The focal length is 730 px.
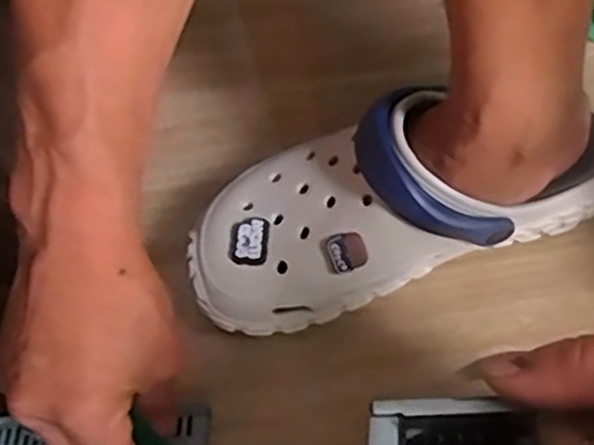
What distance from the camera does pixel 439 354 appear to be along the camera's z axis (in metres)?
0.426

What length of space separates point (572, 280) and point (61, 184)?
0.298 metres

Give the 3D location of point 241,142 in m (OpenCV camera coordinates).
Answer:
(-0.036, -0.057, 0.548)

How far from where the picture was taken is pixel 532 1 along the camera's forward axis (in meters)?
0.302

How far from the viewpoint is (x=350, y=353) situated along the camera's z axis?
0.445 metres

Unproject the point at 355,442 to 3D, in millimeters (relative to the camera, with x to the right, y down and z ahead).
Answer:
(33, 126, 409)

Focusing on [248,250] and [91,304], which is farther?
[248,250]

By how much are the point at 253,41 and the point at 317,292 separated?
29.6 cm

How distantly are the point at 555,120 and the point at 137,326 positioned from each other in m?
0.233

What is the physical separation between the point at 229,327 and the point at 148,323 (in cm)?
8.0

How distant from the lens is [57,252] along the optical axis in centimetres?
35.0

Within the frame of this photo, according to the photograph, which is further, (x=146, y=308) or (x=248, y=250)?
(x=248, y=250)

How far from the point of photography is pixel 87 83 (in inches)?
13.06

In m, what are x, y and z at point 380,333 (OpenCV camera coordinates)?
(0.052, 0.069, 0.446)

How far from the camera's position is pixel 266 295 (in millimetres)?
420

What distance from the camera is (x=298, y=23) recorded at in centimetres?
64.5

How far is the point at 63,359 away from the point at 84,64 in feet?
0.425

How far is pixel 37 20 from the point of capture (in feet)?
1.082

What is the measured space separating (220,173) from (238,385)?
162 mm

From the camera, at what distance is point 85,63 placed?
0.330m
